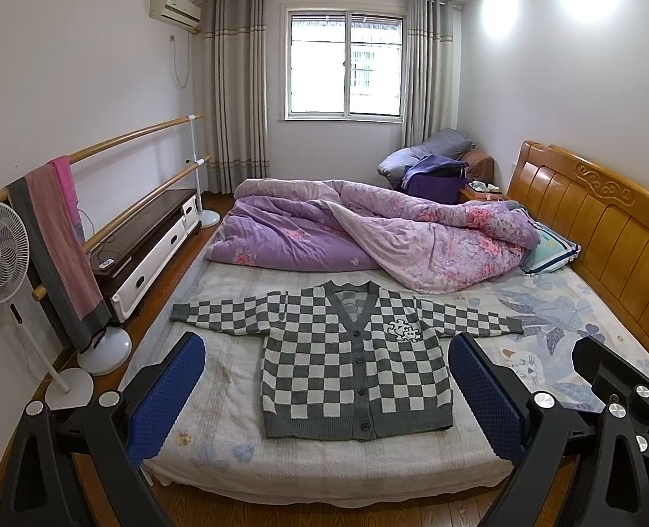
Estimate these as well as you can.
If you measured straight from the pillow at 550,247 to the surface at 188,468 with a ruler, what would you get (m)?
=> 1.84 meters
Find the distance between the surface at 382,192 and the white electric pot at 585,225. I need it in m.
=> No white electric pot in view, so I can't say.
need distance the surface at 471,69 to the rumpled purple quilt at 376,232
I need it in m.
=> 2.78 meters
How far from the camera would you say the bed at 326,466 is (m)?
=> 0.62 meters
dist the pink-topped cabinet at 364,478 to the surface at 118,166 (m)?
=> The camera can't see the pink-topped cabinet from here.
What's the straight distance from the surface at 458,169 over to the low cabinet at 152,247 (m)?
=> 2.61 meters
